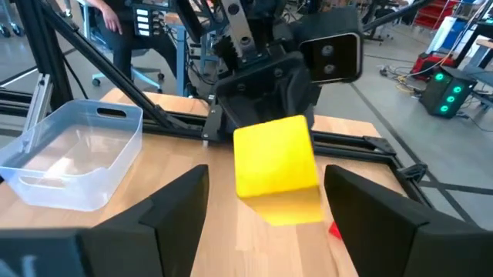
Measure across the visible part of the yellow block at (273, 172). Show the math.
Physical size ≈ 3.1 cm
Edges: (236, 178), (315, 167)
Size in the image = √((315 - 236)² + (178 - 167)²) = 80 px
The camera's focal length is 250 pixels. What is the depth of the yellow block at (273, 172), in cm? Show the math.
Depth = focal length × physical size / size in the image = 250 × 3.1 / 80 = 9.7 cm
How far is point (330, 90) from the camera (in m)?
3.222
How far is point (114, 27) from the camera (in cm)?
162.0
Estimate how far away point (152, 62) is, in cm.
278.6
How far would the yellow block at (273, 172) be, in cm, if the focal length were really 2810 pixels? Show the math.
Depth = focal length × physical size / size in the image = 2810 × 3.1 / 80 = 108.9 cm
